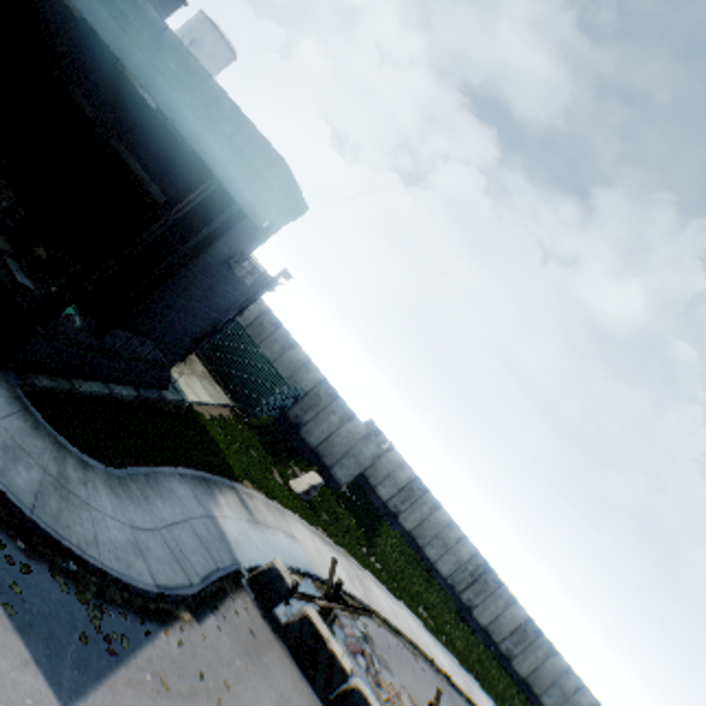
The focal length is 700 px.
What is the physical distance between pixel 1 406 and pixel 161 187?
720cm

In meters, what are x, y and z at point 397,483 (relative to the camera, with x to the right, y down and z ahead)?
(2.79, 8.44, 48.66)

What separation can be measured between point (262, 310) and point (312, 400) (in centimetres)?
557

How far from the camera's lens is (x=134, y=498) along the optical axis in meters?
14.7

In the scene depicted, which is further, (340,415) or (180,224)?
(340,415)

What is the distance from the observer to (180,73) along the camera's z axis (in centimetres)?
1732

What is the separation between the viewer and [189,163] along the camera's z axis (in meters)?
17.1

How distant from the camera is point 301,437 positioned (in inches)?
1458

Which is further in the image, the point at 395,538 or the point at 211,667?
the point at 395,538

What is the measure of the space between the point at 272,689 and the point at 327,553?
11.7m

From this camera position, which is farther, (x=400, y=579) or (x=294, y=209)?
(x=400, y=579)

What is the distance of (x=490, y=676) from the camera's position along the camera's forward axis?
128 ft

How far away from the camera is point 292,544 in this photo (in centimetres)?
2316

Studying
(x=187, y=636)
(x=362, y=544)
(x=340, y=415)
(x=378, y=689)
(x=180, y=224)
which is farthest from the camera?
(x=340, y=415)

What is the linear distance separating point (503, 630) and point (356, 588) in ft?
79.6

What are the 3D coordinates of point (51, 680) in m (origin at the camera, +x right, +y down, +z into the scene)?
(-3.89, 4.11, 9.23)

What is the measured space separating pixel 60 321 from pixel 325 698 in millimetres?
10452

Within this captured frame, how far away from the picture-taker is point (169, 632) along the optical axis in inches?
503

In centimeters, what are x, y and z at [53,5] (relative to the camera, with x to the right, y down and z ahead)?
(-820, -951, 1778)

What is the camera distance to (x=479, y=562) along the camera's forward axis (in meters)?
47.8

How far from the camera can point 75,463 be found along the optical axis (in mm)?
13375

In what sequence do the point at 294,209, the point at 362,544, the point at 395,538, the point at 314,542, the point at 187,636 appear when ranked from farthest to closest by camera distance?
the point at 395,538, the point at 362,544, the point at 314,542, the point at 294,209, the point at 187,636

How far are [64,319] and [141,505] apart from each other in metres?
4.38
